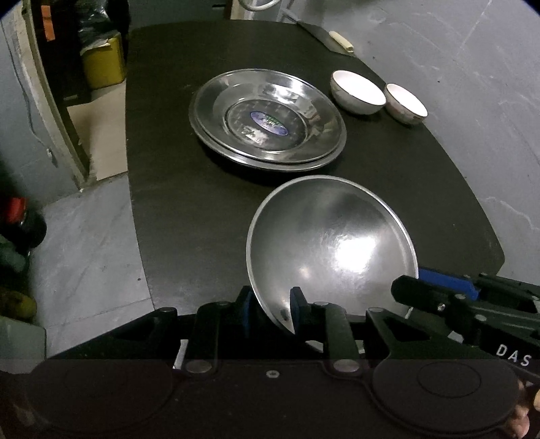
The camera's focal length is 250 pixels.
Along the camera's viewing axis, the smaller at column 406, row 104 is 0.35 m out.
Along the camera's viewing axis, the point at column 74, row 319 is 0.71 m out.
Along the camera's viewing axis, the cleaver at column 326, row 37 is 0.47 m out.
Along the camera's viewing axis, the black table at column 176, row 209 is 0.20 m out.
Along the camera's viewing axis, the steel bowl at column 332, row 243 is 0.19 m out.
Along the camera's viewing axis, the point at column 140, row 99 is 0.25 m out.
